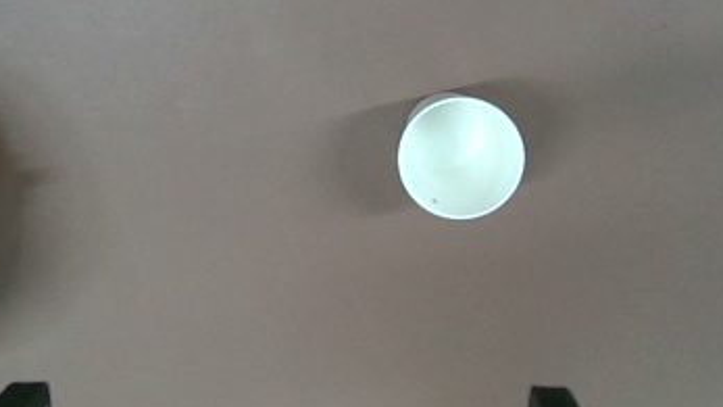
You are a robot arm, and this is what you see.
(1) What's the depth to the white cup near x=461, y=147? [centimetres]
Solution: About 55.0 centimetres.
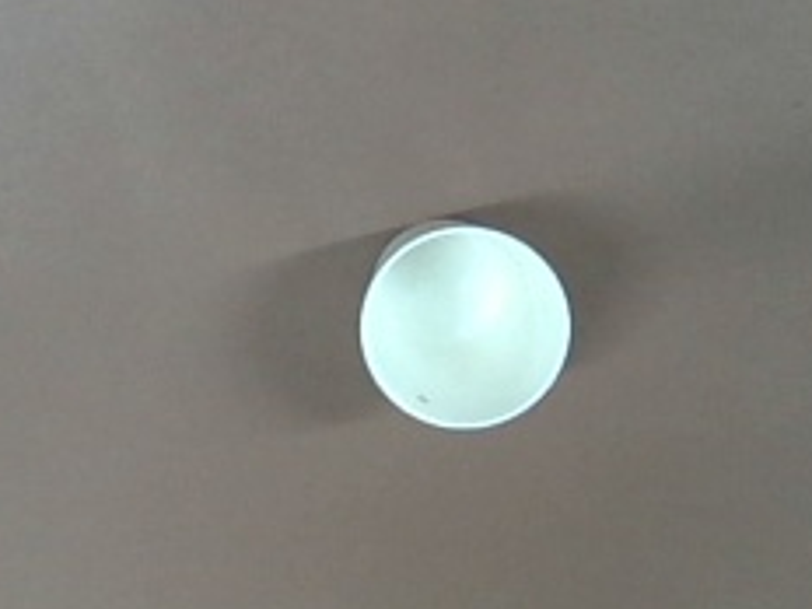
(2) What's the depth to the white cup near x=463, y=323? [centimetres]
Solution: About 55.8 centimetres.
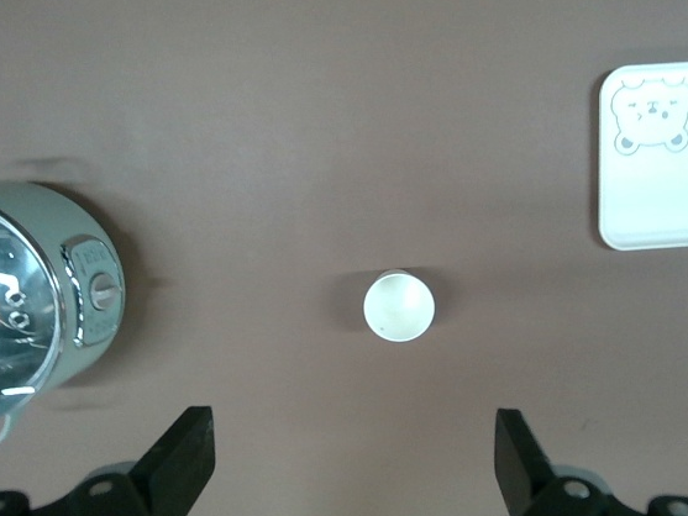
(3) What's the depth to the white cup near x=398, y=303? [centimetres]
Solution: About 57.4 centimetres.
